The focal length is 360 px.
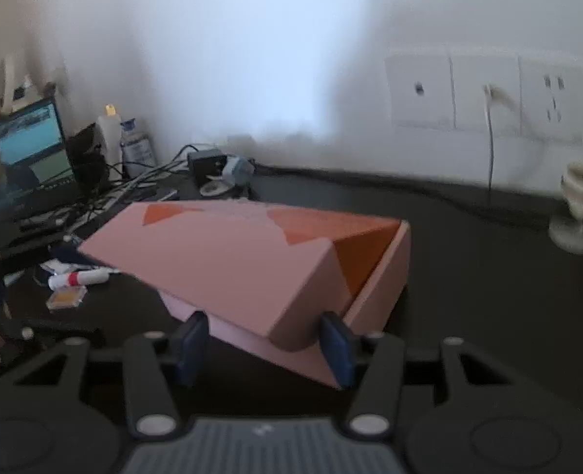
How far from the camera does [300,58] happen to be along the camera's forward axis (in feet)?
1.536

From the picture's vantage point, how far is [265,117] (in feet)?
1.834

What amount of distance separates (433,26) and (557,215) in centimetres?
25.5

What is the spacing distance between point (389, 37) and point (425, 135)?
13.3 cm

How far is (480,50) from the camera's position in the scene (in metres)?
0.332

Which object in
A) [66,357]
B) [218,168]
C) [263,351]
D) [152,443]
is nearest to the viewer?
[152,443]

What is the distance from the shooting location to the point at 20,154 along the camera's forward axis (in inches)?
24.07

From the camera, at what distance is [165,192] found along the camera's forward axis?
1.775 ft

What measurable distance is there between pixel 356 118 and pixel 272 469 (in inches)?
19.03

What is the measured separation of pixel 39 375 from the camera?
64mm

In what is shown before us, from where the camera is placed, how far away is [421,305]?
264 millimetres

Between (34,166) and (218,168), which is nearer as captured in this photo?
(218,168)

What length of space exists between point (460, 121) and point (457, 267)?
203mm

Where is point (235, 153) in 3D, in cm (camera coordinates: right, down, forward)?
(-10.0, -15.2, 64.0)

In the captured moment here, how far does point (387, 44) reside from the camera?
1.287 ft

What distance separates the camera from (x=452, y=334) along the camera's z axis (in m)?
0.232

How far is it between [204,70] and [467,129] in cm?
44.2

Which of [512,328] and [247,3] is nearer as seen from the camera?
[512,328]

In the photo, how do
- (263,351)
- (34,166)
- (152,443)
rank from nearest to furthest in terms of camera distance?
(152,443)
(263,351)
(34,166)

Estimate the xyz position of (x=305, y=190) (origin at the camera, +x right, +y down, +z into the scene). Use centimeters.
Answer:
(1.9, -6.1, 47.2)

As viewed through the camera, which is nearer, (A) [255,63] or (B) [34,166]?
(A) [255,63]

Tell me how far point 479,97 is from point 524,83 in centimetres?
6.2

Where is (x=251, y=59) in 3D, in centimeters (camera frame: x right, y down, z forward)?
(-5.8, -27.6, 51.2)
